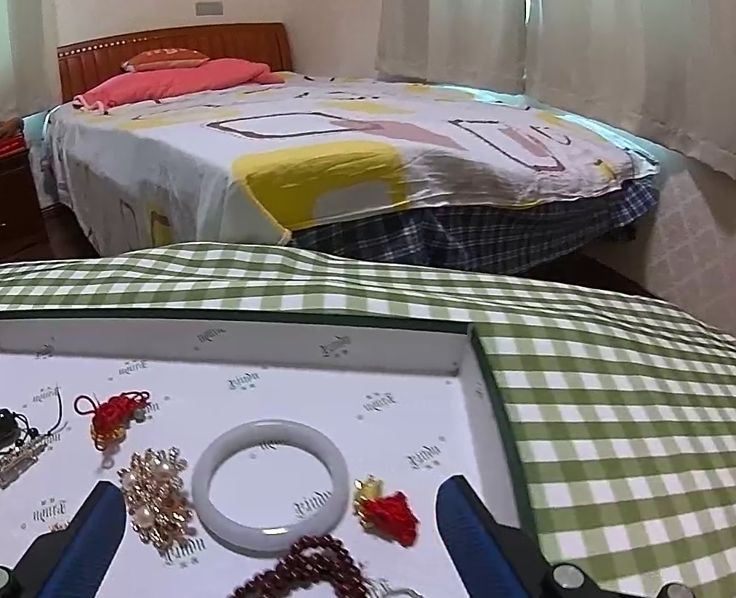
Determine the distance from the gold pearl brooch at column 155, row 496 to the spot at column 421, row 433. -> approximately 13 centimeters
What's the camera's distance to the red knot charm at column 388, row 511? -> approximately 16 centimeters
Give the depth of the gold pearl brooch at column 155, row 496 relative to the camera. -> approximately 16 centimeters
depth of the spot at column 421, row 433 -> approximately 22 centimeters
